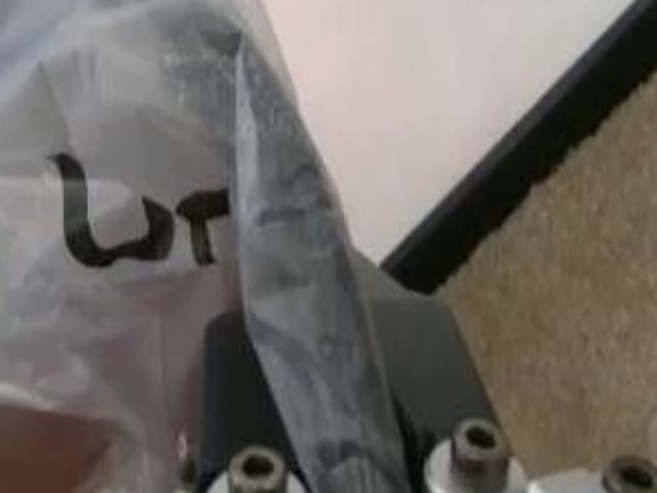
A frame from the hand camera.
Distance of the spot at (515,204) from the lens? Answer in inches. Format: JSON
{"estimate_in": 22.3}

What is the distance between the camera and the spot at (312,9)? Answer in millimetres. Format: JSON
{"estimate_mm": 442}

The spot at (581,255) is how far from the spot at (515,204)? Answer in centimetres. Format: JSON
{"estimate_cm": 6.0}

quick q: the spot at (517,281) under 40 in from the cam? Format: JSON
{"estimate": true}

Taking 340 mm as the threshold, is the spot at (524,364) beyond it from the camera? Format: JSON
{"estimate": true}

